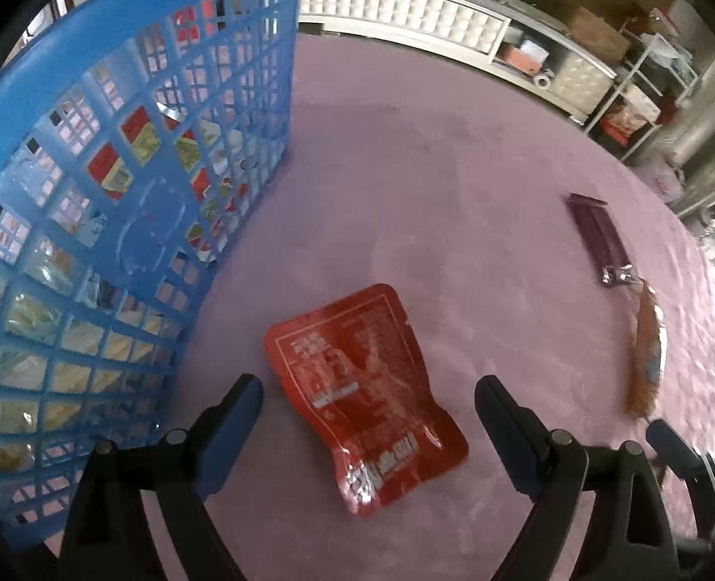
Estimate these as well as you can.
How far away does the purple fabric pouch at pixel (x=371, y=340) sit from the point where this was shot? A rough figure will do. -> I'd need a view that shows the purple fabric pouch, and this one doesn't.
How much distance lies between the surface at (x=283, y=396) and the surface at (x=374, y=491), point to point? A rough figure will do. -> Somewhere around 5 cm.
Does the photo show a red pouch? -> Yes
